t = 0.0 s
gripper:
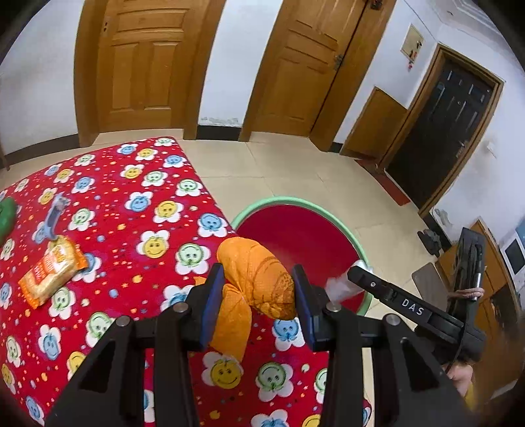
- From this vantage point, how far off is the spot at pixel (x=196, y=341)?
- approximately 6.1 centimeters
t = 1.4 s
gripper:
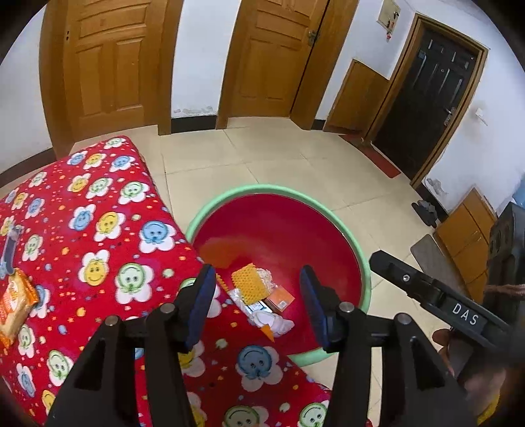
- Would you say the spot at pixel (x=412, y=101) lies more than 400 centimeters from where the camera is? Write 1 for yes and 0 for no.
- 0
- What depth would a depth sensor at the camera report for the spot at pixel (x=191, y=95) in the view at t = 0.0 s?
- approximately 114.6 centimeters
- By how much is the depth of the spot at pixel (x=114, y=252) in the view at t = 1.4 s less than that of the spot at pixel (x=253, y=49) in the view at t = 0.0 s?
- 86.2 centimeters
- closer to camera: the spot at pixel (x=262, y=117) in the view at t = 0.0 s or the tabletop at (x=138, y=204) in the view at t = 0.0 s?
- the tabletop at (x=138, y=204) in the view at t = 0.0 s
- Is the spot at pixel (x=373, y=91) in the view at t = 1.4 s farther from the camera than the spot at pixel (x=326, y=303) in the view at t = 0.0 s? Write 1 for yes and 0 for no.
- 1
